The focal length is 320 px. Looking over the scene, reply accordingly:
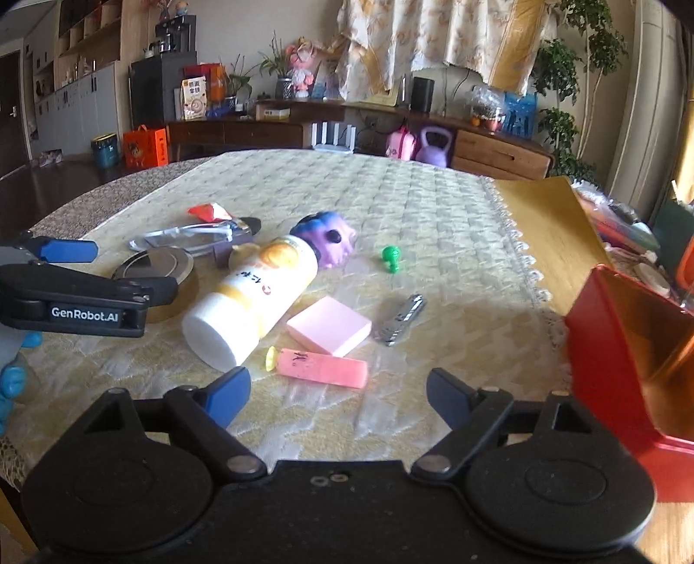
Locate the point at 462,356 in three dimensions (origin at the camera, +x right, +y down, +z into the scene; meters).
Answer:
(0.085, 0.042, 0.213)

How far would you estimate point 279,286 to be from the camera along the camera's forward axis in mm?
203

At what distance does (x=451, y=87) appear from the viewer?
1513 millimetres

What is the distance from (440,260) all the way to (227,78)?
2381 millimetres

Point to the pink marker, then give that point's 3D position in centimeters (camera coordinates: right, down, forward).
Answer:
[321,361], at (-1.1, 3.8, 18.5)

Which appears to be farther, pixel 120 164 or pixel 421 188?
pixel 120 164

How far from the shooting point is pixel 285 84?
162.5 cm

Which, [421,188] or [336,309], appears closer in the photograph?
[336,309]

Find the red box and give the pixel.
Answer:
(625, 347)

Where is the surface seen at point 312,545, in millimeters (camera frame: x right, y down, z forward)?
(-4, 37, 38)

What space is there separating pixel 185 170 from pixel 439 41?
157.3 centimetres

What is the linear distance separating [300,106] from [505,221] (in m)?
1.688

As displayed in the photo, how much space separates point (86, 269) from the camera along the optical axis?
0.849 feet

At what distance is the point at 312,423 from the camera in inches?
6.53

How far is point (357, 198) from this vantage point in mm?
419

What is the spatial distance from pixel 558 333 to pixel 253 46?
2415 mm

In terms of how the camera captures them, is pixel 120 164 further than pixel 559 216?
Yes

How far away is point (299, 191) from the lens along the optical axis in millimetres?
423

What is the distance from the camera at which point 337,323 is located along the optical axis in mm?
216
